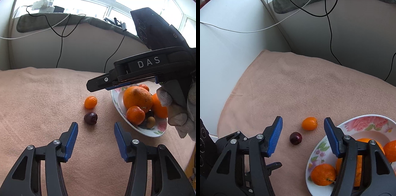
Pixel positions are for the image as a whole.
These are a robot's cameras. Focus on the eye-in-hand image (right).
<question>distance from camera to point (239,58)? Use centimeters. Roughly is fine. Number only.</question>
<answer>29</answer>
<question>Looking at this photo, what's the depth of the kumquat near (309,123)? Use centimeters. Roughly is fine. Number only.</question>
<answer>15</answer>
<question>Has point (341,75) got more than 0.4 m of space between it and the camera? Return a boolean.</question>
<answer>false</answer>
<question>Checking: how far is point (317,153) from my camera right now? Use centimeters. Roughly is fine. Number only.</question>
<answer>12</answer>
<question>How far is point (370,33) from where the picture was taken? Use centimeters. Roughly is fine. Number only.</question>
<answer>15</answer>
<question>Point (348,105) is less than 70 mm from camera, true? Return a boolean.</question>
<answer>false</answer>
